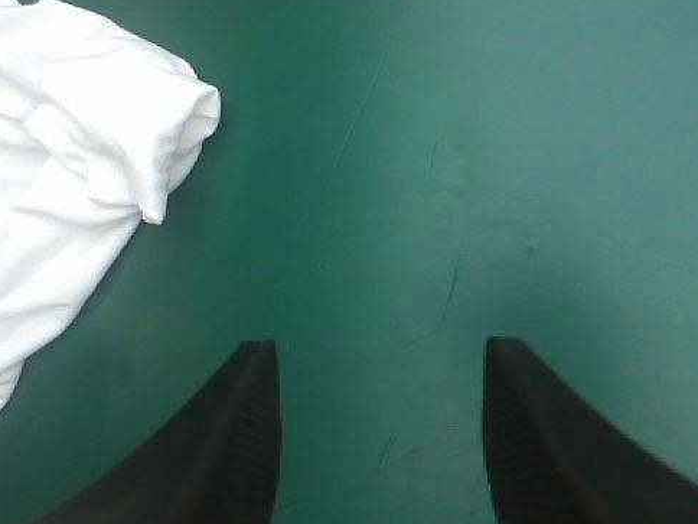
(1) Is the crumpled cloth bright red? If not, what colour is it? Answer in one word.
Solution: White
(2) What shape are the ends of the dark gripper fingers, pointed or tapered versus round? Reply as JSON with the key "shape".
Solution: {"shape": "tapered"}
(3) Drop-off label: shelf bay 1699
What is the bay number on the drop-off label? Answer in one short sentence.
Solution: The bay number is 1699.
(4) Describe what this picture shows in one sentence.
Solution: Two dark gripper fingers reach in over a scuffed green surface, with a crumpled white cloth lying at the upper left.
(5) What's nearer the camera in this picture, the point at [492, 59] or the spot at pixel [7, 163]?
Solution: the point at [492, 59]
